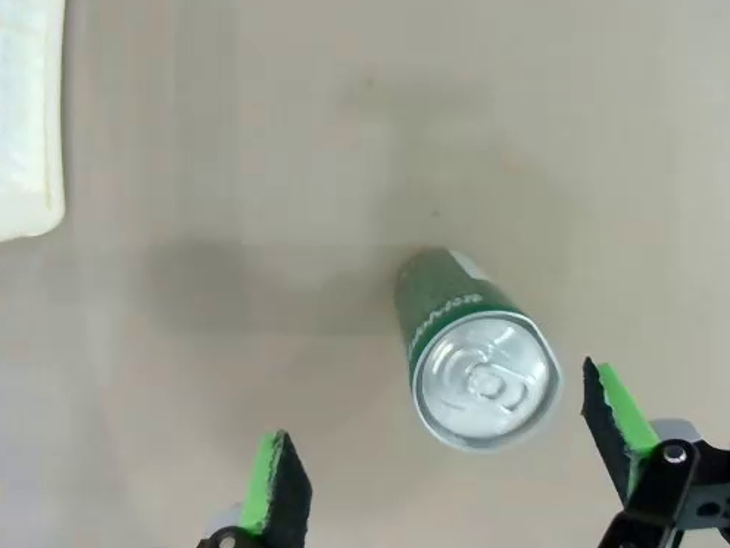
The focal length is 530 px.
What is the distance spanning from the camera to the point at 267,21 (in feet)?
0.872

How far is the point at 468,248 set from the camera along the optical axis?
293 mm

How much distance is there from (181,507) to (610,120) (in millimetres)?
370

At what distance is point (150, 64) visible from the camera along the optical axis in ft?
0.884

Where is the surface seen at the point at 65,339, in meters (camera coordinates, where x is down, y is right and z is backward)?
(0.043, -0.192, -0.304)

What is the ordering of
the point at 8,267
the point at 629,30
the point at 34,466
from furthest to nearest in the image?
the point at 34,466, the point at 8,267, the point at 629,30

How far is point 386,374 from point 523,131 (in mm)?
159

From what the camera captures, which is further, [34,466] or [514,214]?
[34,466]

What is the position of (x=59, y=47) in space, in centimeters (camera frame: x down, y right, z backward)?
(-12.8, -18.1, -25.7)

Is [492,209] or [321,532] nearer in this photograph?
[492,209]

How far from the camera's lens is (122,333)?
0.303m

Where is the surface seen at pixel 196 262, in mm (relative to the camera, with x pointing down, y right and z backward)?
(-6, -96, -294)

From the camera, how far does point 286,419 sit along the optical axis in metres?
0.315

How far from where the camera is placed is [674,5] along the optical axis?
10.25 inches

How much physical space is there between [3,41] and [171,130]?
10.9cm

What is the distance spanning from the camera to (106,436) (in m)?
0.319

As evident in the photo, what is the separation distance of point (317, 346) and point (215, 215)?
94 millimetres

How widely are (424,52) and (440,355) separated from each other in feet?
0.578

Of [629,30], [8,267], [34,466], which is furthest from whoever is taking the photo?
[34,466]

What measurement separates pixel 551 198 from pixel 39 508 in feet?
1.409

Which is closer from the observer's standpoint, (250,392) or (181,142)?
(181,142)

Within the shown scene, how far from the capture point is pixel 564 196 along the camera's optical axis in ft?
0.941

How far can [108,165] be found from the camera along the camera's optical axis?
0.923 ft
